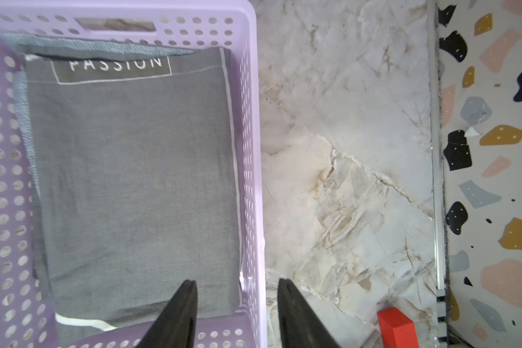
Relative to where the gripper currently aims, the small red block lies 20 centimeters right and 19 centimeters down.
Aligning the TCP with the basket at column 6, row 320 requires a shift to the left.
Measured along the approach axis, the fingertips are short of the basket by 4 centimeters.
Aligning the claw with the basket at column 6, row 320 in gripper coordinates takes 20 centimeters left and 9 centimeters down.
